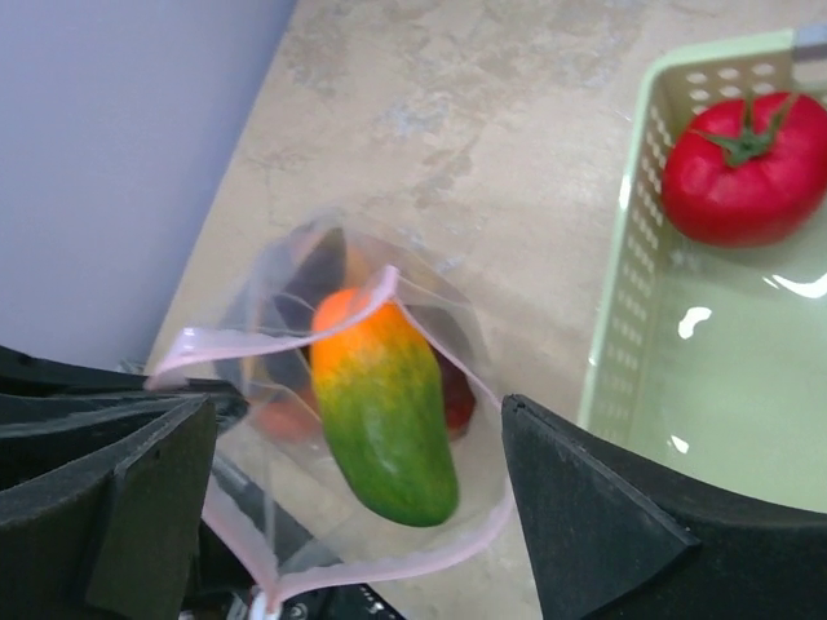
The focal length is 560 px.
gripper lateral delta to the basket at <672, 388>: 186 mm right
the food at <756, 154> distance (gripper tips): 256 mm
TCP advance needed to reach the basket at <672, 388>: 115 mm
